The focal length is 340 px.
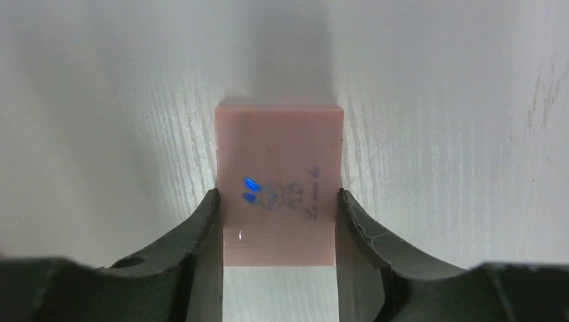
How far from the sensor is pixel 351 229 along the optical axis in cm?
10.2

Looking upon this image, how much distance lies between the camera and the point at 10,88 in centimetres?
13.9

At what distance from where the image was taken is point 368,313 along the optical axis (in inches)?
3.20

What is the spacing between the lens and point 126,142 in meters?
0.147

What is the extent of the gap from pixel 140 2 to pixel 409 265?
0.429ft

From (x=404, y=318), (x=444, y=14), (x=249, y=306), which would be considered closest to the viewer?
(x=404, y=318)

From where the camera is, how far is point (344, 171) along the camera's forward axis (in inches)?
6.02

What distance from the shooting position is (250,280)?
0.561 ft

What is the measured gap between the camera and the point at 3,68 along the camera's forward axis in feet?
0.448

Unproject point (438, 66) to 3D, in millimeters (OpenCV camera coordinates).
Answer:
(64, -39, 139)

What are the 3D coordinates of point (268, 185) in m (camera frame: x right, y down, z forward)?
(-0.007, 0.010, 0.143)

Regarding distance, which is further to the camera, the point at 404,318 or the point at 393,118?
the point at 393,118

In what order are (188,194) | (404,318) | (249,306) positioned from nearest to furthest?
(404,318) < (188,194) < (249,306)

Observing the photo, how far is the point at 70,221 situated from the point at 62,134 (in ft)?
0.139

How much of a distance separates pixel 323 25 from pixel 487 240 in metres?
0.130

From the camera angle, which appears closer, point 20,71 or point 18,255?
point 20,71

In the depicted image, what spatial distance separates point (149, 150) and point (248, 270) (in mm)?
75

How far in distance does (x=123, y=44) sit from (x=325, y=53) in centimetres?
8.1

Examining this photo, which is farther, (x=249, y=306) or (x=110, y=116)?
(x=249, y=306)

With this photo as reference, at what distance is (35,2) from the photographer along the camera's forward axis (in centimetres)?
12.9

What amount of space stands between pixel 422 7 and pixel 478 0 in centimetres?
2.2

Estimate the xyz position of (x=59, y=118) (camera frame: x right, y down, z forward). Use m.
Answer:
(-0.096, -0.018, 0.143)

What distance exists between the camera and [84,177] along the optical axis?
152 mm
